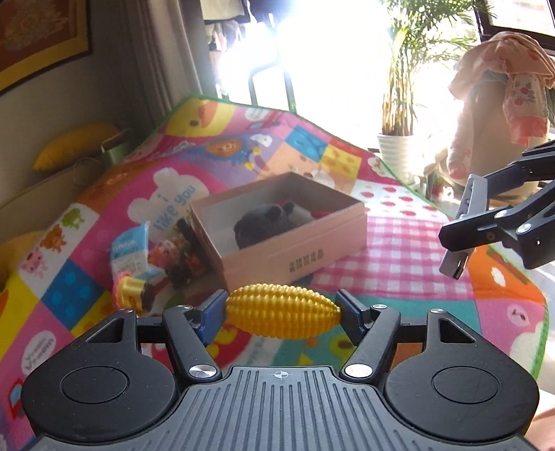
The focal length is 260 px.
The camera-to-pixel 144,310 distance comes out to 29.9 centimetres.
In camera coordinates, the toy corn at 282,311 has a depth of 12.4 centimetres.
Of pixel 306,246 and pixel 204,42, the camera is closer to pixel 306,246.
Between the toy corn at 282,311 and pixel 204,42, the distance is 118.4 centimetres.
